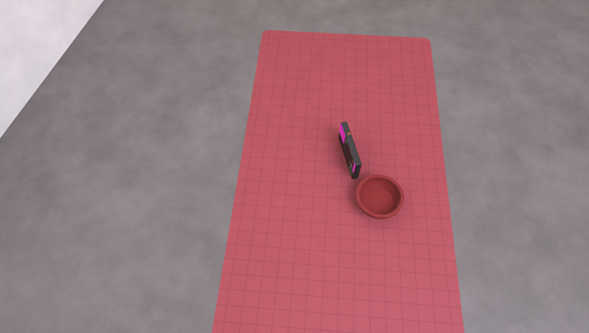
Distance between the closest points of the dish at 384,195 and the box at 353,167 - 1.2 cm
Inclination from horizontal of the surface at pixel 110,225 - 0 deg
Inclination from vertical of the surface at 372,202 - 90 deg
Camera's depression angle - 60 deg
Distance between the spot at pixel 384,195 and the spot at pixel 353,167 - 5.7 cm
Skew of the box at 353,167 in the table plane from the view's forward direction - 12 deg
